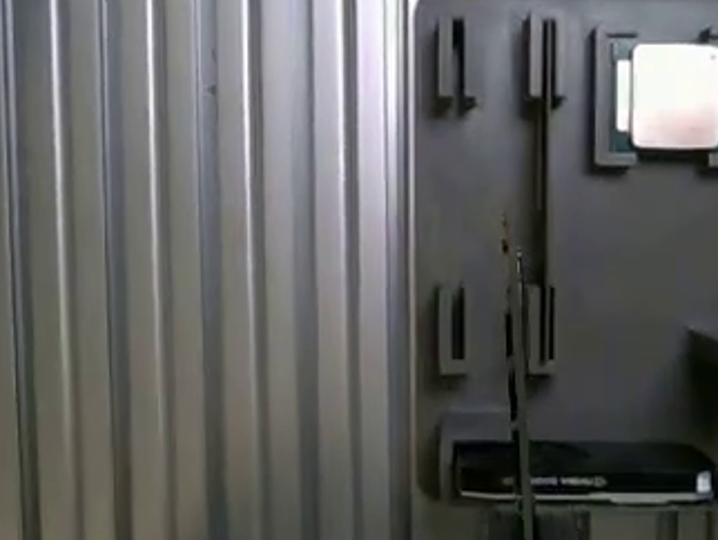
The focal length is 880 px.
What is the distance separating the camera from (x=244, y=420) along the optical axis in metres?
0.387

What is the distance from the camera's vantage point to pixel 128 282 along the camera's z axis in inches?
15.24

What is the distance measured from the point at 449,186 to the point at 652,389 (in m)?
0.123

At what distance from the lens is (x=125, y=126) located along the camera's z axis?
38.5 cm

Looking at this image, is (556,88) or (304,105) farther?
(304,105)

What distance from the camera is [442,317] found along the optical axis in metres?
0.362

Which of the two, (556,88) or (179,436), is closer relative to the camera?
(556,88)

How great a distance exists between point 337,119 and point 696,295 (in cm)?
17.1

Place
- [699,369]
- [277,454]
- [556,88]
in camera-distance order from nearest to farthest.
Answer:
[556,88] < [699,369] < [277,454]

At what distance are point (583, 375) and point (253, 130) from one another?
176 mm

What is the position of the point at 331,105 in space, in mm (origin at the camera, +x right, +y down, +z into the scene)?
(-11, -69, 379)

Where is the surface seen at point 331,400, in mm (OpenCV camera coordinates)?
(-11, 57, 386)

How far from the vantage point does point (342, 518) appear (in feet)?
1.273

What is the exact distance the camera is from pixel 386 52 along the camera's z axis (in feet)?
1.237

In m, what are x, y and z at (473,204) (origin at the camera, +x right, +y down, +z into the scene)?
(0.049, -0.028, 0.369)

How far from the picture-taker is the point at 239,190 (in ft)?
1.255

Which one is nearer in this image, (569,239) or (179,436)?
(569,239)

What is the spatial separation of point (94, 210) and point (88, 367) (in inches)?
2.63

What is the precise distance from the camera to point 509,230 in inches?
14.46

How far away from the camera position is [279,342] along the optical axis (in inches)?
15.14

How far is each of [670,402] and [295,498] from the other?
0.169 metres

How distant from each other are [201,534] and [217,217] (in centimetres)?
13.9

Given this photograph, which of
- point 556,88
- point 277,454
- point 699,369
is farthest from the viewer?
point 277,454
